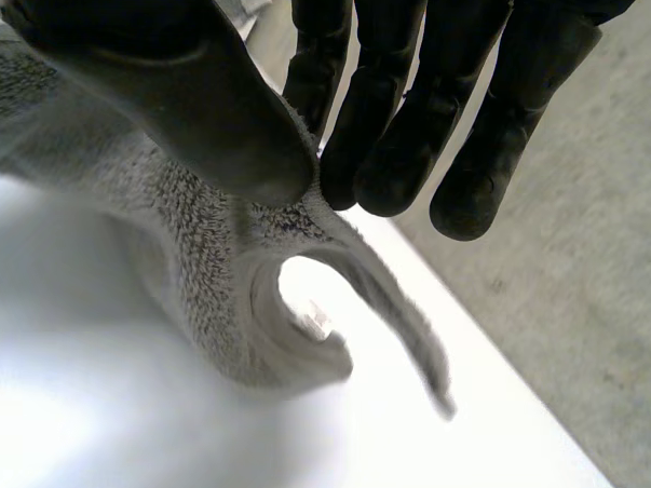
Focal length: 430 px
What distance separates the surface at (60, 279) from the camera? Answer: 0.344 m
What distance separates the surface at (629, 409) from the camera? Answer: 0.606 m
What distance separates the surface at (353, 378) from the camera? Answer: 0.463 m
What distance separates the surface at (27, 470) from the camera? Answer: 0.254 m
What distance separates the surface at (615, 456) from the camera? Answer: 0.622 m
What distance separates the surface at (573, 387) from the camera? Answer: 0.648 m
